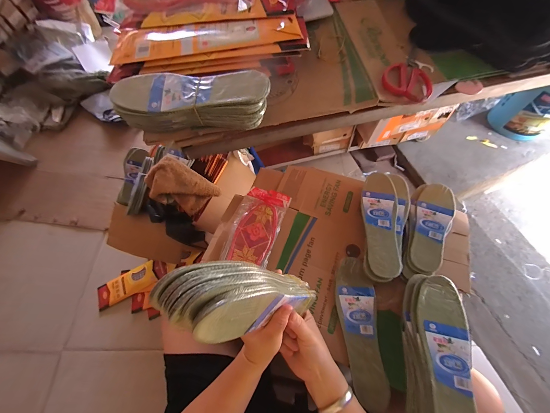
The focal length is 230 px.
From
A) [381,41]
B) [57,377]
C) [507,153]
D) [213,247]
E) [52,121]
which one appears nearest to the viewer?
[381,41]

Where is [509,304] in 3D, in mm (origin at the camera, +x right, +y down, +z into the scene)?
(948, 395, 937)

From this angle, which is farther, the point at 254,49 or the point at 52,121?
the point at 52,121

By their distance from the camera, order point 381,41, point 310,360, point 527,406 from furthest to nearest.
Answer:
point 527,406 > point 381,41 > point 310,360

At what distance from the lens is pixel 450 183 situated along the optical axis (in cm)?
116.3

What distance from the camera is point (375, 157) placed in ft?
4.167

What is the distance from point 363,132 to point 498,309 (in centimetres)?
90.3

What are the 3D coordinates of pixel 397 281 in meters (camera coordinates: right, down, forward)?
(0.257, 0.157, 0.484)

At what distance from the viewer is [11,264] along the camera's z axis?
103.1 cm

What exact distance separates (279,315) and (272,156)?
903mm

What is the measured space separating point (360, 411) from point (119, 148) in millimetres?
1658

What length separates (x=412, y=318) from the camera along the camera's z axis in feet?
1.315

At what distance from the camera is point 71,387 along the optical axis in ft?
2.854

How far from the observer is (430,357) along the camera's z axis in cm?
36.3

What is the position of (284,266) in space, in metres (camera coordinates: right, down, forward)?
(0.022, 0.134, 0.514)

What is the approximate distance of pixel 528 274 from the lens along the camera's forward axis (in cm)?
114.7

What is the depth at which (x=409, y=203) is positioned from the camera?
538mm

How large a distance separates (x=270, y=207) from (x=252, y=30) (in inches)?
13.23

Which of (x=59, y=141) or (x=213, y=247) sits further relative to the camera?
(x=59, y=141)

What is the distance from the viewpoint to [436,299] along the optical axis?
15.92 inches

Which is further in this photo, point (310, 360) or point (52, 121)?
point (52, 121)

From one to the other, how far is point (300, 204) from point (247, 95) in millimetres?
327

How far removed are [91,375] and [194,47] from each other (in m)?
1.196
